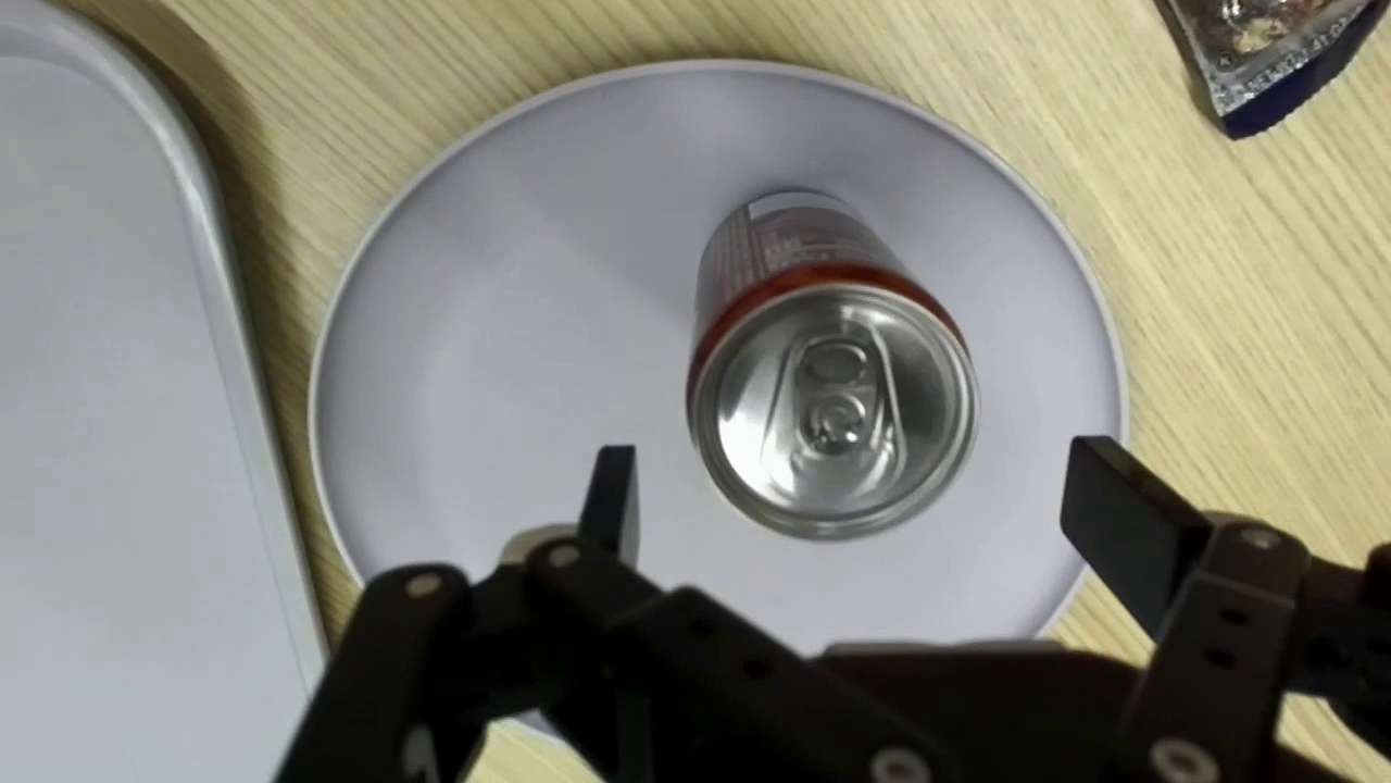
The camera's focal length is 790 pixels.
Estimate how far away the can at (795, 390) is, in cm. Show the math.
Physical size ≈ 5.3 cm
Edge pixels: (708, 472), (913, 281)
Apparent size = sqrt((913 - 708)^2 + (472 - 281)^2) = 280 px
Distance from the camera = focal length * physical size / apparent size = 790 * 5.3 / 280 = 15.0 cm
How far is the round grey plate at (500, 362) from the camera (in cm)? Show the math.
Physical size ≈ 24.6 cm
Edge pixels: (344, 283), (1126, 414)
Apparent size = sqrt((1126 - 344)^2 + (414 - 283)^2) = 793 px
Distance from the camera = focal length * physical size / apparent size = 790 * 24.6 / 793 = 24.5 cm
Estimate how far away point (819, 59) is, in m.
0.222
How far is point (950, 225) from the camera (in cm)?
23.4
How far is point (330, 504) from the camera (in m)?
0.269
